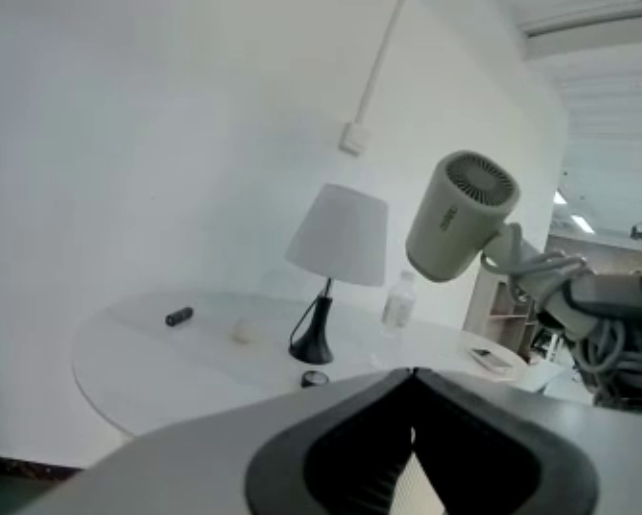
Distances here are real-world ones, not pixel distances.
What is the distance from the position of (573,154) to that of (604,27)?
2.107 meters

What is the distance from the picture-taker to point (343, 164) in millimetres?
989

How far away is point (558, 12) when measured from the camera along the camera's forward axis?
106.4 cm

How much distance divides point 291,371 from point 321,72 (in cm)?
89.3

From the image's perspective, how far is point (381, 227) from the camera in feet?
1.882

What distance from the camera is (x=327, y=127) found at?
938mm

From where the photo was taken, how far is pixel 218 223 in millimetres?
855

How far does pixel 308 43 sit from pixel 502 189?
3.092 ft

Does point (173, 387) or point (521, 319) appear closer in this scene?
point (173, 387)

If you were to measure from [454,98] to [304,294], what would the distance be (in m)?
1.131

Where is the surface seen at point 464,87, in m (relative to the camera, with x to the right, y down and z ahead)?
(0.676, -0.869, 1.188)

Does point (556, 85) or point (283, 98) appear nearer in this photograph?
point (283, 98)

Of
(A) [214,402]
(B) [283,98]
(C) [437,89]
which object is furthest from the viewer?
(C) [437,89]

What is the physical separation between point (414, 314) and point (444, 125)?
0.911m

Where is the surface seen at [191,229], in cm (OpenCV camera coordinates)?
(-36.3, -7.2, 82.5)

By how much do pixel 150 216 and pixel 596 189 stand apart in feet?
16.455

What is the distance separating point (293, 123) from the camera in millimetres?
886

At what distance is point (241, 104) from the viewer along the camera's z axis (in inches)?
31.83

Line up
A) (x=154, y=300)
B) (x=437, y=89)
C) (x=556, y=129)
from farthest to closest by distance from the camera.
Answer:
(x=556, y=129)
(x=437, y=89)
(x=154, y=300)

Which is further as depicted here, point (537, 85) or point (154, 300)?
point (537, 85)

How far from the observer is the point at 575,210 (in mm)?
3645

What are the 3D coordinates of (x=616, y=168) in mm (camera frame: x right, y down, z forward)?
(3552, -1084, 2253)

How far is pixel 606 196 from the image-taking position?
9.581ft
